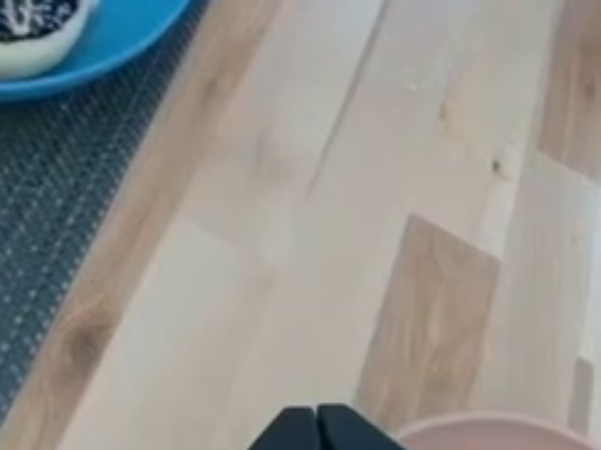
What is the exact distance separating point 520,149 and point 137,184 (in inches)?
7.51

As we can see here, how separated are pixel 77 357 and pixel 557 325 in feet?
0.668

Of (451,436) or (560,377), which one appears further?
(560,377)

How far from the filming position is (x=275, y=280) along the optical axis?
11.80 inches

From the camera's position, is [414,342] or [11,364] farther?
[414,342]

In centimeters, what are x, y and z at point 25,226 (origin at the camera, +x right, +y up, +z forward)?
(-9.4, -0.1, 26.9)

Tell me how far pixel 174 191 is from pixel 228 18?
0.095 metres

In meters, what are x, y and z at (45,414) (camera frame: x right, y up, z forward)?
(-0.080, -0.059, 0.241)

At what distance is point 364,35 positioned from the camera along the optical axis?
386 millimetres

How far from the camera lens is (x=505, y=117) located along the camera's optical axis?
0.398 meters

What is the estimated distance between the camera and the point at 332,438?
3.59 inches

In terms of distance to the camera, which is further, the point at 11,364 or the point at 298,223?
the point at 298,223

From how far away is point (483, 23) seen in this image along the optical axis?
42.7cm

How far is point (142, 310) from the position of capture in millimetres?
272

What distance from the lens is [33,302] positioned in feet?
0.843

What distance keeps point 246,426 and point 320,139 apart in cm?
13.1

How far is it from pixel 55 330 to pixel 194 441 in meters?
0.058

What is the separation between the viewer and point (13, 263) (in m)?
0.261

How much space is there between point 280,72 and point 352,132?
0.040 meters

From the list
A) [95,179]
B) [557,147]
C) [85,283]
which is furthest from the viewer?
[557,147]

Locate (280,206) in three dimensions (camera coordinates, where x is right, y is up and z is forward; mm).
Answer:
(-8, 7, 318)

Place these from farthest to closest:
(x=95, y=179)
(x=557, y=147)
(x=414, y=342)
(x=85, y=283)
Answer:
(x=557, y=147) > (x=414, y=342) > (x=95, y=179) > (x=85, y=283)

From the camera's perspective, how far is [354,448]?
3.48 inches
